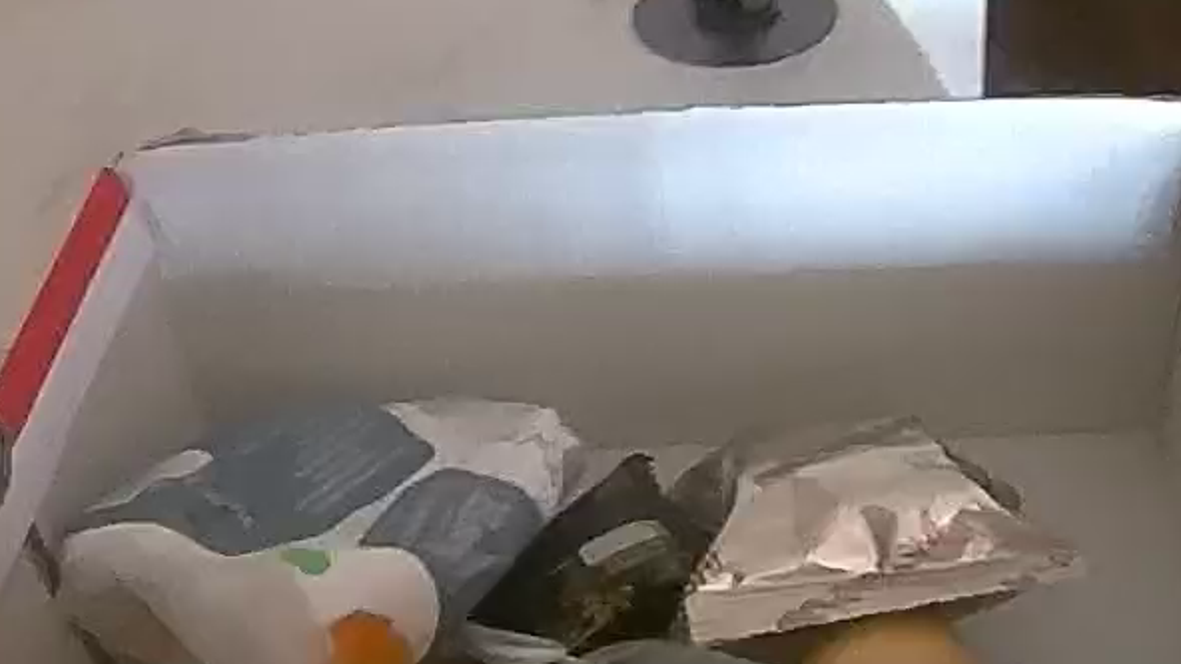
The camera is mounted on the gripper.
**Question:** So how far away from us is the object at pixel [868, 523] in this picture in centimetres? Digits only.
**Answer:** 32.2

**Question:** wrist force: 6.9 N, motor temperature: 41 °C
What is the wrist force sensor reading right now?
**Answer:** 6.9 N

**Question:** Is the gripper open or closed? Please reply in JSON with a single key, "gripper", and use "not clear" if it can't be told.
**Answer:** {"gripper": "not clear"}

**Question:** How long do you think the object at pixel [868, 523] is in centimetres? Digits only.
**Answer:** 7.1

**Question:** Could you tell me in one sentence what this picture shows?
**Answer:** It looks down into an open white box where several packets and a few other items lie along the bottom, with a dark round base on the surface behind it.

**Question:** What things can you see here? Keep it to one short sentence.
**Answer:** A white box with a red edge, several crinkly packets, a white item with orange and green spots, a rounded orange-tan object and a dark round base.

